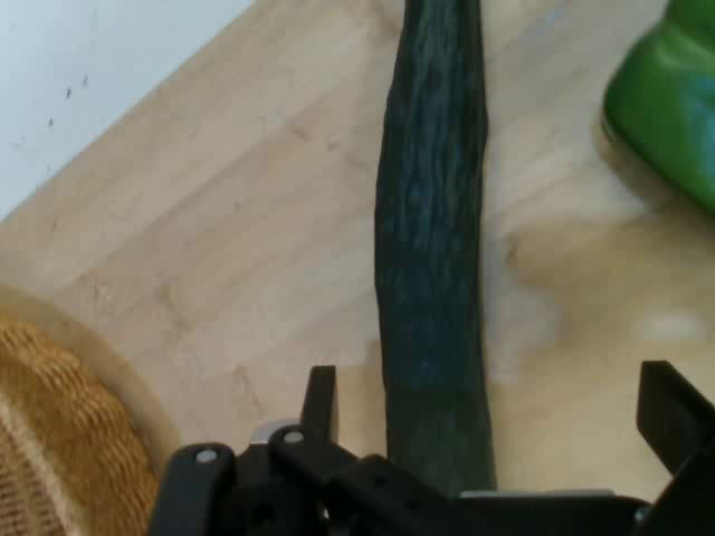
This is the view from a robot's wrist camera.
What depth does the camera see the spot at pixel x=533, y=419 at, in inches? 9.6 inches
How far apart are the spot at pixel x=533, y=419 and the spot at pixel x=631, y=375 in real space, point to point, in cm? 3.7 centimetres
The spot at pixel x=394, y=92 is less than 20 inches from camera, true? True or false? true
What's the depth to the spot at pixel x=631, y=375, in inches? 9.1 inches
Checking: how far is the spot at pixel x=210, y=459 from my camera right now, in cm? 12.2 centimetres
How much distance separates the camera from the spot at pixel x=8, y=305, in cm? 33.1 centimetres
